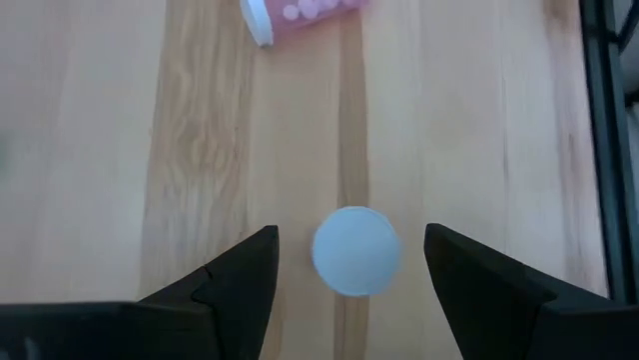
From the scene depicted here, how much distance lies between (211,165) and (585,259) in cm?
20.6

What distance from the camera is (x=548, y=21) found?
0.637 ft

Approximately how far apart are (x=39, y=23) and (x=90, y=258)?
4.76 inches

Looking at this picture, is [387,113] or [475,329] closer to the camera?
[475,329]

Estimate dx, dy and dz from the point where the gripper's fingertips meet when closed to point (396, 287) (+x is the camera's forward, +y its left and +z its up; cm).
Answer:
(5.3, -2.7, -3.3)

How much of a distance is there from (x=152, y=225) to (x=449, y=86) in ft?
0.565

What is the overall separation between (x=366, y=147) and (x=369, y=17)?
0.248ft

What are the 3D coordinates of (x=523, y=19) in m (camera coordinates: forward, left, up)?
(0.192, -0.121, 0.098)

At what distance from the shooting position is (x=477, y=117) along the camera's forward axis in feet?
0.591

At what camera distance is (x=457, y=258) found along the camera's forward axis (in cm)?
8.5

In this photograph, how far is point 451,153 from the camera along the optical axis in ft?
0.576

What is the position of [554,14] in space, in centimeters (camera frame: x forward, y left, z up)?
(19.5, -14.1, 10.3)

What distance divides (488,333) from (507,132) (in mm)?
142

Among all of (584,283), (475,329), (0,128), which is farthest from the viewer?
(584,283)

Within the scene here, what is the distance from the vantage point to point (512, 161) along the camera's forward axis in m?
0.179

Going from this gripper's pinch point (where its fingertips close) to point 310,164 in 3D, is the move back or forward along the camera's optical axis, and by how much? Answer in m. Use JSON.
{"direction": "forward", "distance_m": 0.057}

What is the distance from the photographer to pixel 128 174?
0.156m

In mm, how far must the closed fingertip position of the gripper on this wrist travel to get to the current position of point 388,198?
65

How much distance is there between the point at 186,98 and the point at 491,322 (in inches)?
6.30

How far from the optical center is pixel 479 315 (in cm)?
7.5

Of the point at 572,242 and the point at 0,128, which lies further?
the point at 572,242

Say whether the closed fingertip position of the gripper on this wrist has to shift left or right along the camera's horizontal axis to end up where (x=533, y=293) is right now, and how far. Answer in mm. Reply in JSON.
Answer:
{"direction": "right", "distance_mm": 30}

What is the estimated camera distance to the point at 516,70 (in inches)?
7.36

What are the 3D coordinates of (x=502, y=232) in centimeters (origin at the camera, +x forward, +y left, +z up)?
(17.3, -9.7, -2.6)

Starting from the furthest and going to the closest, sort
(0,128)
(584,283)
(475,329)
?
(584,283) > (0,128) > (475,329)

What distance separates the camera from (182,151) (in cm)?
16.0

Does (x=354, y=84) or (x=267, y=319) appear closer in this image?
(x=267, y=319)
